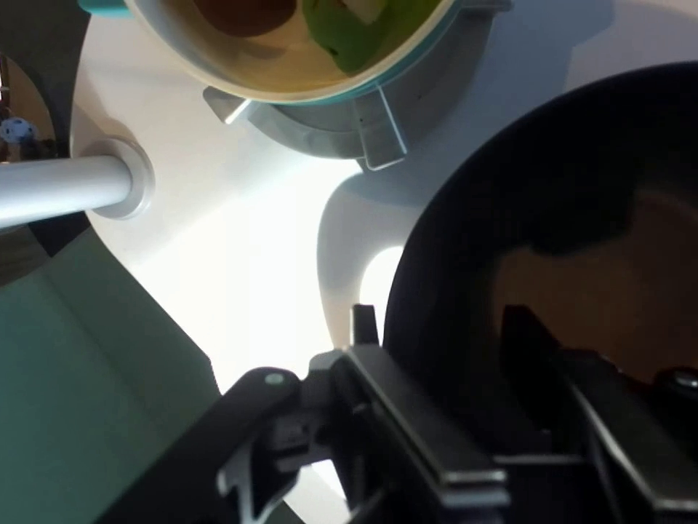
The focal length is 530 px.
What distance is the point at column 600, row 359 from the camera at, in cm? 13.3 cm
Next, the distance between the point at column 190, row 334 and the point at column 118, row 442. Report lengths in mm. 989 mm
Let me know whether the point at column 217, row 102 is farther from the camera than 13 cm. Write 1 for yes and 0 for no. 1
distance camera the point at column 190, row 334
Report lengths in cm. 29.2 cm
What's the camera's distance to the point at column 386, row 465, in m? 0.096 m
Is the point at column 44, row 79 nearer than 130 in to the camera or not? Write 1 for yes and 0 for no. 1
